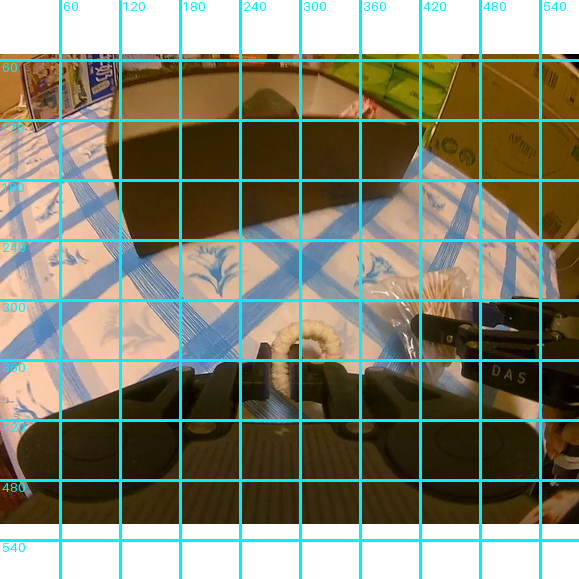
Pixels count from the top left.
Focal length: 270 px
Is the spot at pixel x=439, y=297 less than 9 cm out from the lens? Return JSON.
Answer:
{"result": false}
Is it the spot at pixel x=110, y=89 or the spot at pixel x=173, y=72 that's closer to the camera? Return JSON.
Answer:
{"result": "spot at pixel x=173, y=72"}
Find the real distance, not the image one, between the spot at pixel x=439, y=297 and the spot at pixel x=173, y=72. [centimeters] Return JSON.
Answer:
{"result_cm": 42.4}
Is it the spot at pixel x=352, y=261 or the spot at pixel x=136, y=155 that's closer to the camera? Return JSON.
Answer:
{"result": "spot at pixel x=136, y=155"}
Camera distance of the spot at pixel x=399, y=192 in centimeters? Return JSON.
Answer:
{"result_cm": 35.8}
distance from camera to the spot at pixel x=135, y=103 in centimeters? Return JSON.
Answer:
{"result_cm": 27.9}
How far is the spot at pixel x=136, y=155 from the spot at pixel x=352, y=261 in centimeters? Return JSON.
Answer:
{"result_cm": 21.3}
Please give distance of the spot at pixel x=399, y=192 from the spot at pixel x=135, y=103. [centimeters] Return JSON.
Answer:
{"result_cm": 40.9}
